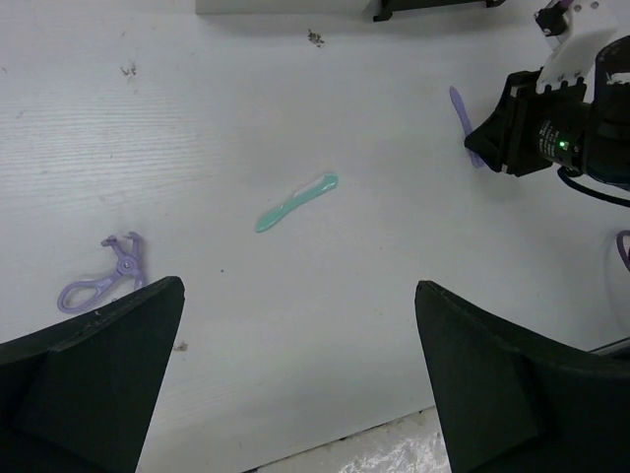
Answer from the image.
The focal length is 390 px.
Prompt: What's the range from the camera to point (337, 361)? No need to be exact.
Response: approximately 42 centimeters

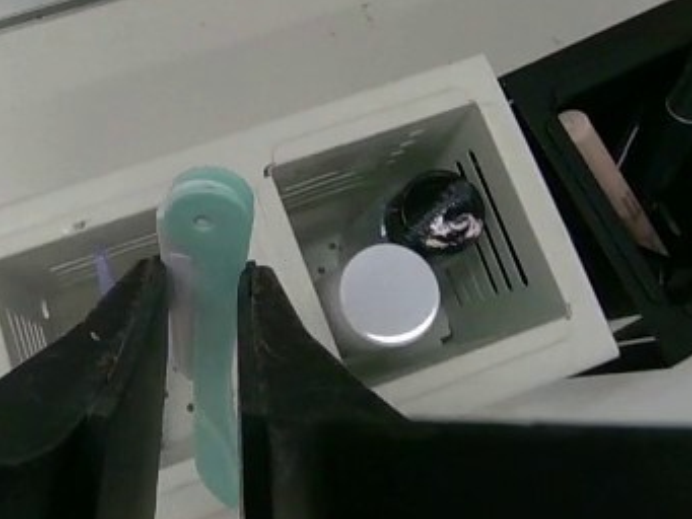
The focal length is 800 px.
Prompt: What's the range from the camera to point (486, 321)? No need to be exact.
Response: approximately 32 centimeters

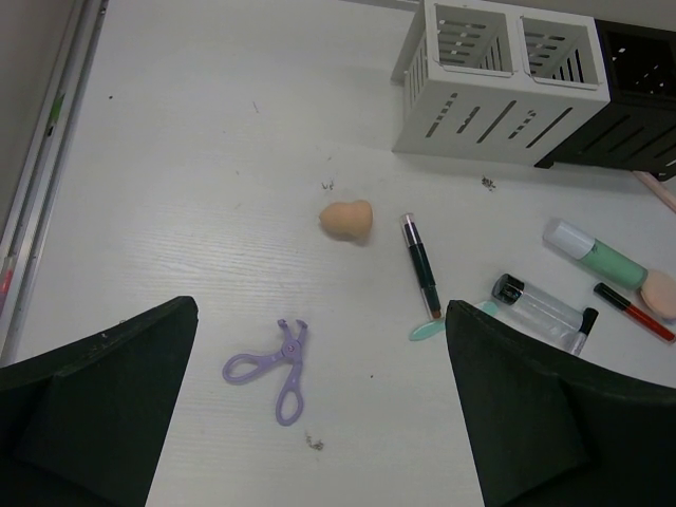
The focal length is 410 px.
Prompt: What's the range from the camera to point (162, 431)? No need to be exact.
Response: approximately 12 centimeters

